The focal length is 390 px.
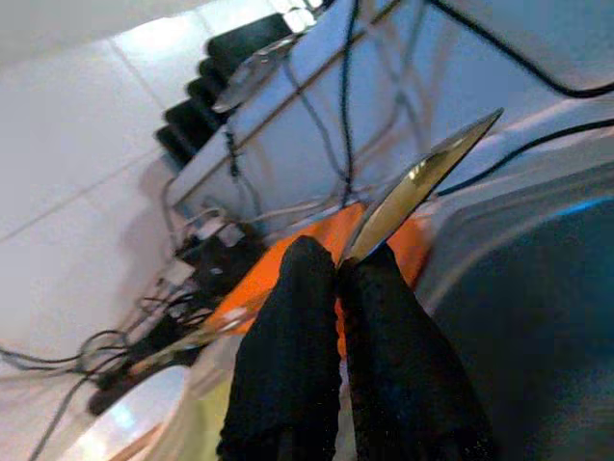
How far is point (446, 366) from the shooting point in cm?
6.3

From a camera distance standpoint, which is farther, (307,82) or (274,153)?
(274,153)

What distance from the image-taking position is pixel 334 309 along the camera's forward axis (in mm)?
76

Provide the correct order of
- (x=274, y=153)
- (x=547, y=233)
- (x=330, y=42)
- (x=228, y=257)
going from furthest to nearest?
1. (x=228, y=257)
2. (x=274, y=153)
3. (x=330, y=42)
4. (x=547, y=233)

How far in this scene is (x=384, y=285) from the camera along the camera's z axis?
76 millimetres

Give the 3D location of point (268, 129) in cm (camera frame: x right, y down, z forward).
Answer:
(-5.6, -14.4, 54.8)

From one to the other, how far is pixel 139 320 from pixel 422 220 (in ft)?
2.067

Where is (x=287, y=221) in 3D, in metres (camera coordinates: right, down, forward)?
(-0.034, -0.016, 0.666)

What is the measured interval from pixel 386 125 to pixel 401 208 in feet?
1.209

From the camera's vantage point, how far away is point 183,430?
26.0cm

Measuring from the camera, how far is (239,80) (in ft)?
1.516

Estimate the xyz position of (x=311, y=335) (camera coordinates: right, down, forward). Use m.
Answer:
(0.001, 0.018, 0.066)

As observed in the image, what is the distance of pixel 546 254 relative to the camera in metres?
0.306

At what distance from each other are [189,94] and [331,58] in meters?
0.386

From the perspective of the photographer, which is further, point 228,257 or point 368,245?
point 228,257

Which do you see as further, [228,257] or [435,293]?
[228,257]

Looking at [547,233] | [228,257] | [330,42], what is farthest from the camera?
[228,257]

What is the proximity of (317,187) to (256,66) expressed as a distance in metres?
0.193

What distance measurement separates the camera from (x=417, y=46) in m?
0.362

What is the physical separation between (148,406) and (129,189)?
2.013 feet

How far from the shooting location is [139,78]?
0.911 m

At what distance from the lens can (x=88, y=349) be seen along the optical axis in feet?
2.360

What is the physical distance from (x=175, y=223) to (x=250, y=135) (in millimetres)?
393
